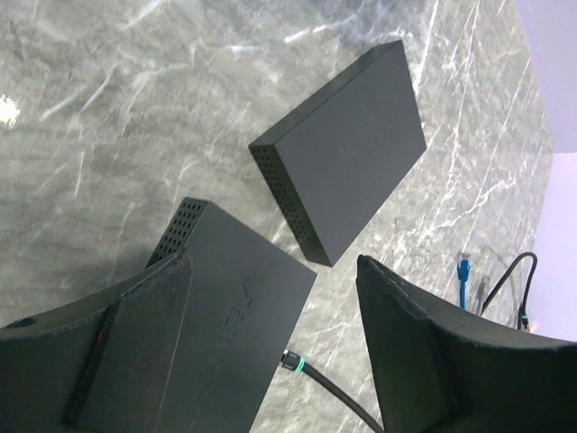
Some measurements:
[request] Is the surface at column 321, row 413 more in the foreground than the surface at column 228, row 283? Write 1 for yes and 0 for no.
[reply] 0
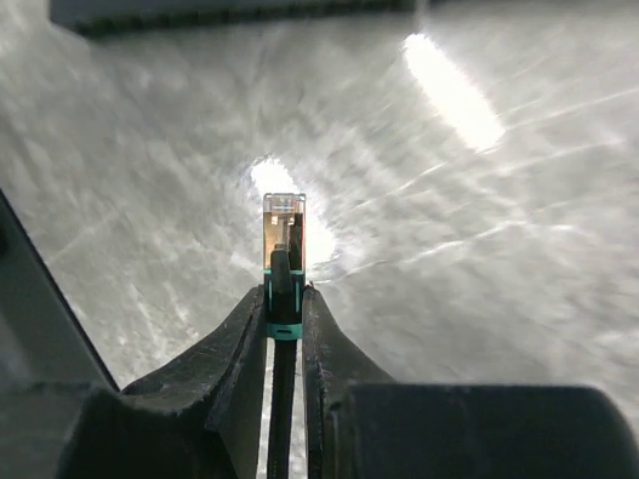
[request] Is the surface at column 473, row 365 more in the foreground than the surface at column 127, row 92? Write 1 for yes and 0 for no.
[reply] 1
